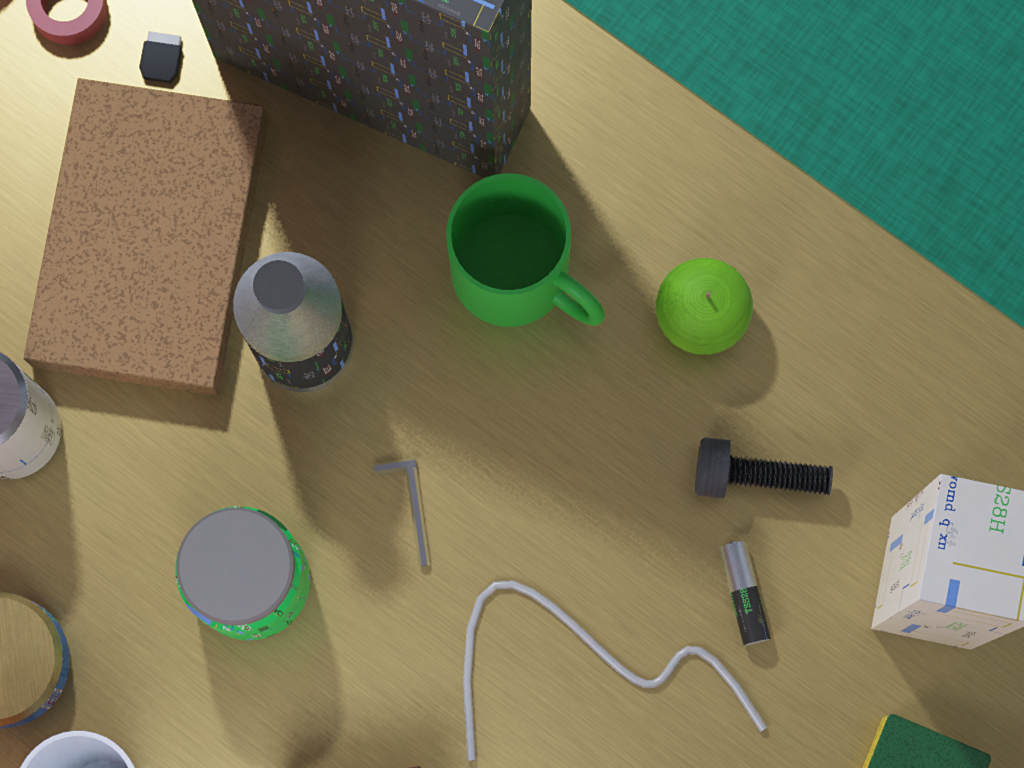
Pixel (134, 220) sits 1.64 m from the camera.
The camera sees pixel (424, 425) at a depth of 1.65 m.
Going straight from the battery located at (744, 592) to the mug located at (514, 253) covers 0.27 m.
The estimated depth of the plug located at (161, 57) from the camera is 1.68 m.
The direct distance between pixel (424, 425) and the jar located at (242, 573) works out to 0.18 m.
